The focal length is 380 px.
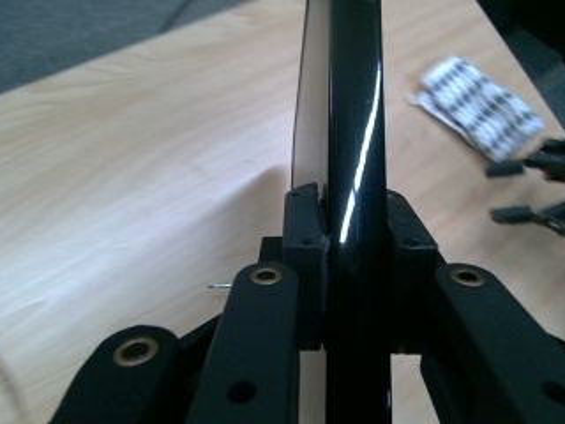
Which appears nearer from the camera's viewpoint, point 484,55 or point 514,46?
point 484,55

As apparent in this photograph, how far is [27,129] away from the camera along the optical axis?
14.98 inches

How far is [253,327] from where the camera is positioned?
62 mm

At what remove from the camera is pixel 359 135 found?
0.291 ft

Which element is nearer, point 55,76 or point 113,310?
point 113,310

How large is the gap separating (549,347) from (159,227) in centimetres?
37.1

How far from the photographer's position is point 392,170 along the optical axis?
462 mm

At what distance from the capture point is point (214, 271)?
39.1 centimetres

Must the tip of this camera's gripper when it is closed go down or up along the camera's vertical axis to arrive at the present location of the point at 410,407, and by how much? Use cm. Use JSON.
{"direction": "down", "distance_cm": 20.3}

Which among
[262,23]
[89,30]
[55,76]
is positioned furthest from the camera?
[89,30]

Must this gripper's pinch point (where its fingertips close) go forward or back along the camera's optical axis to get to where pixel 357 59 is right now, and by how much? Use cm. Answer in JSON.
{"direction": "back", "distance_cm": 2.1}

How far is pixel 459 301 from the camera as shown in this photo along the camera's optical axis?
0.065m

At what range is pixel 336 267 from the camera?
0.084 metres

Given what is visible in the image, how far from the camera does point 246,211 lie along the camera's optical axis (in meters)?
0.411

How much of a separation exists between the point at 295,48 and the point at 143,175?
23.7cm

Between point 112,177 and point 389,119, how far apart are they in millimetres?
326

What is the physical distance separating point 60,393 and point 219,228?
19.8 cm

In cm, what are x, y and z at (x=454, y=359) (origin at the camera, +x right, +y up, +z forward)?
(3.1, -2.7, 6.7)

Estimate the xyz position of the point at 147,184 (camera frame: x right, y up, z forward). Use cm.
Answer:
(-13.6, 2.8, 39.5)

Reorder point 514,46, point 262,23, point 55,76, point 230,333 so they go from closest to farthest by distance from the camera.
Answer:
point 230,333 < point 55,76 < point 262,23 < point 514,46

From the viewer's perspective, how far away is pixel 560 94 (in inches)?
52.32

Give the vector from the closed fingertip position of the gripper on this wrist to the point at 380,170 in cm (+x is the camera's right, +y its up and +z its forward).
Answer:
(0.7, 1.7, -2.5)

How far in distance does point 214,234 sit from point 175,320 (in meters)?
0.091

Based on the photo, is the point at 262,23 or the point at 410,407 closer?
the point at 410,407

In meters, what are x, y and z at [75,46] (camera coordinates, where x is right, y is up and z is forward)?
(-0.563, 0.450, 1.070)

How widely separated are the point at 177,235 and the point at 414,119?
0.324 m

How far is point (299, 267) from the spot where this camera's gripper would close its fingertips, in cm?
3.5
